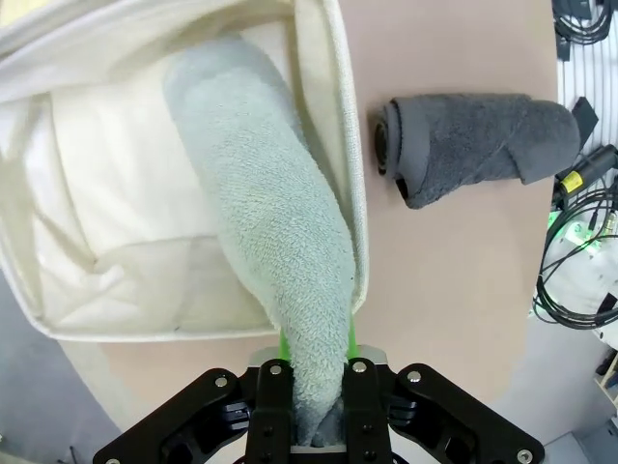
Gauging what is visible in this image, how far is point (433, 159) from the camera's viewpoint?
245 mm

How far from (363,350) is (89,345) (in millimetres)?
1858

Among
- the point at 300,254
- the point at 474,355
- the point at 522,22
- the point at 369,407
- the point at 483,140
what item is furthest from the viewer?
the point at 474,355

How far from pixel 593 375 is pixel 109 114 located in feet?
12.243

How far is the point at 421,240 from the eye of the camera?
0.362m

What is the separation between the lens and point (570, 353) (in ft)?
6.573

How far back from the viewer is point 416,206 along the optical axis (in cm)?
27.7

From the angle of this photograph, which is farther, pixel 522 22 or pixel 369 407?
pixel 522 22

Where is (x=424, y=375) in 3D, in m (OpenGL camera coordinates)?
(0.037, -0.044, -0.101)

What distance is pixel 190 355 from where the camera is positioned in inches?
15.78

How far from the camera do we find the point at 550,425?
254.0 cm

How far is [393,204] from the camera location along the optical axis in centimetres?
34.2

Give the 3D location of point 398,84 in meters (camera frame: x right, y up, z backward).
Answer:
(0.083, 0.138, -0.293)

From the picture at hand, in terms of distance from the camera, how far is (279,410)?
0.288 ft

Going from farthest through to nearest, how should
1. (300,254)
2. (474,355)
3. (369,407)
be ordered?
(474,355) → (300,254) → (369,407)

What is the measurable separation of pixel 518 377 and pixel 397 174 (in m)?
2.482

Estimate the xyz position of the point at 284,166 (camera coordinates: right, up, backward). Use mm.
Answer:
(-10, 30, -150)

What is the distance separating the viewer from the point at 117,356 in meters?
0.396

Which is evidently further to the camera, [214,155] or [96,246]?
[96,246]

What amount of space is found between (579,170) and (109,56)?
68.0 cm

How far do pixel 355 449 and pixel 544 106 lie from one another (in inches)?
12.74

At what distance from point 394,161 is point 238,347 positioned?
0.280 metres
